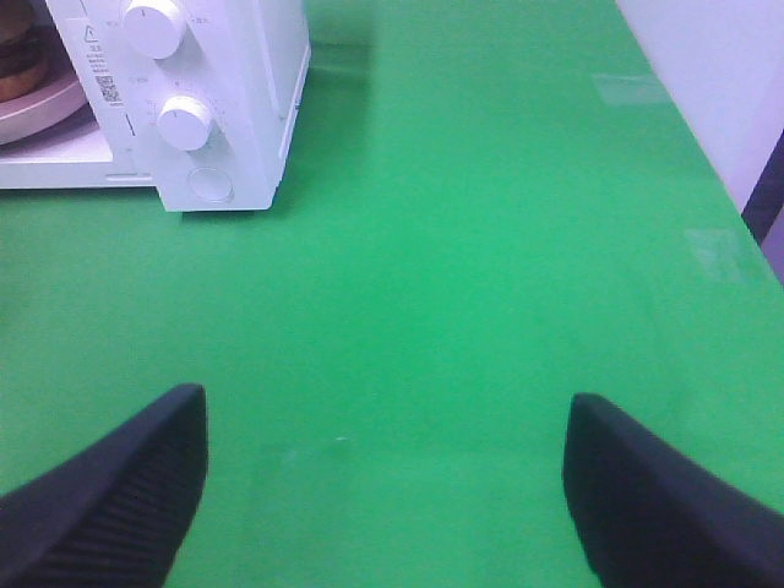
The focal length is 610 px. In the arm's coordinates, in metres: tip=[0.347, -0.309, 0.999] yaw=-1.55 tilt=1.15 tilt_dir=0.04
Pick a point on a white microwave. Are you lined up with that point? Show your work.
White microwave: at (173, 97)
Where the gripper would land, going straight down: below the image
Error right in the image ≈ -0.156 m
Error up in the image ≈ 0.338 m
Image right, in the arm's axes = (cos(yaw), sin(yaw)) = (cos(-1.55), sin(-1.55)) = (0.021, -1.000)
Image up, in the arm's axes = (-sin(yaw), cos(yaw)) = (1.000, 0.021)
Move = error right × image right + error up × image up = -0.156 × (0.021, -1.000) + 0.338 × (1.000, 0.021) = (0.335, 0.163) m
Target = tip + move = (0.347, -0.309) + (0.335, 0.163) = (0.682, -0.146) m
Distance to move = √(0.335² + 0.163²) = 0.373 m
Lined up (within 0.02 m)? 0.373 ≥ 0.02, so no
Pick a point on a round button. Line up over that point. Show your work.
Round button: at (153, 23)
Where the gripper would land, going straight down: below the image
Error right in the image ≈ -0.149 m
Error up in the image ≈ 0.324 m
Image right, in the arm's axes = (cos(yaw), sin(yaw)) = (cos(-1.55), sin(-1.55)) = (0.021, -1.000)
Image up, in the arm's axes = (-sin(yaw), cos(yaw)) = (1.000, 0.021)
Move = error right × image right + error up × image up = -0.149 × (0.021, -1.000) + 0.324 × (1.000, 0.021) = (0.321, 0.156) m
Target = tip + move = (0.347, -0.309) + (0.321, 0.156) = (0.668, -0.153) m
Distance to move = √(0.321² + 0.156²) = 0.357 m
Lined up to begin with (within 0.02 m)? 0.357 ≥ 0.02, so no
